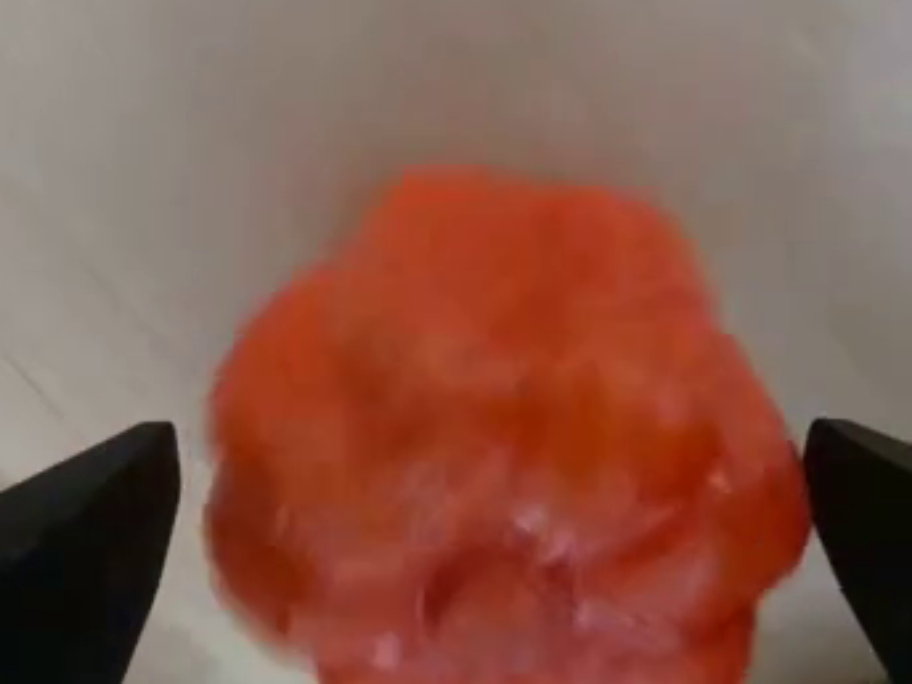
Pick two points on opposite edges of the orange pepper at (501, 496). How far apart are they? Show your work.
Actual size: about 6.6 cm
Edges: (317, 677), (705, 298)
Size in the image = sqrt((705 - 317)^2 + (677 - 298)^2) = 542 px
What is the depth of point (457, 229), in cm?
10.9
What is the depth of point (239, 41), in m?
0.125
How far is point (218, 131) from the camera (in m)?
0.131
